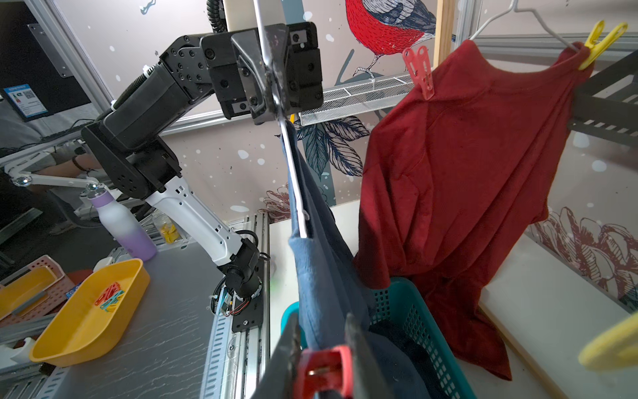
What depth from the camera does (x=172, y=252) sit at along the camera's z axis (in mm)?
778

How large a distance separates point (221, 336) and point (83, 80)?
667 millimetres

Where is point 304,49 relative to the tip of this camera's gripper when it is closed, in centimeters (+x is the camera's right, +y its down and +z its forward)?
(-1.5, -17.7, 11.1)

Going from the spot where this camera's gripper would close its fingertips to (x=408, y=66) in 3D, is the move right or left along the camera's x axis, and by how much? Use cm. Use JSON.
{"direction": "right", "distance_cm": 9.9}

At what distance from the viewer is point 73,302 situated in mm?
602

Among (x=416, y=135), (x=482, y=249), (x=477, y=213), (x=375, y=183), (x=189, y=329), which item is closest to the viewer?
(x=416, y=135)

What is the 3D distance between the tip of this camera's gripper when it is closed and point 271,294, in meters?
0.550

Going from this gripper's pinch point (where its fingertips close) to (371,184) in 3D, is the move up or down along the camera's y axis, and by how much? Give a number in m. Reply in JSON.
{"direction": "up", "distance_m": 0.066}

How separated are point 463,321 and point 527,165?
301 millimetres

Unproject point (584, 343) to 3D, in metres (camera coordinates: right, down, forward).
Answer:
(0.482, 0.249, 0.407)

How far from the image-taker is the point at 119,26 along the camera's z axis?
1.740 ft

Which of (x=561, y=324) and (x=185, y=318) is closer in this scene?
(x=561, y=324)

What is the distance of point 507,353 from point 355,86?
0.671m

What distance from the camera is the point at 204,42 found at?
176 mm

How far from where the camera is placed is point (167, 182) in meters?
0.414

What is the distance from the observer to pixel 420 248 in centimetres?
34.2

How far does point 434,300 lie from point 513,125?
0.352m

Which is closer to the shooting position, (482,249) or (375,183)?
(375,183)

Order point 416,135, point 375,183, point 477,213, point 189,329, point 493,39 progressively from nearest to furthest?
point 416,135
point 375,183
point 477,213
point 189,329
point 493,39

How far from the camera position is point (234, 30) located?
0.193 metres

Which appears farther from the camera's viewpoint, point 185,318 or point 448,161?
point 185,318

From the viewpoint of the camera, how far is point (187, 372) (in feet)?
1.559

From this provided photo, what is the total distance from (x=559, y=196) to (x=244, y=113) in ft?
2.457

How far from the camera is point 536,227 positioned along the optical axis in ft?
2.018

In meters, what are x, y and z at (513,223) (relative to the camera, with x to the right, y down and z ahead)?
(0.386, 0.049, 0.446)

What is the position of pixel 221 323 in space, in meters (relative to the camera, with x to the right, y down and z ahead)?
(-0.243, 0.289, 0.549)

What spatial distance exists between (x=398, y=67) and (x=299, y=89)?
2.022 ft
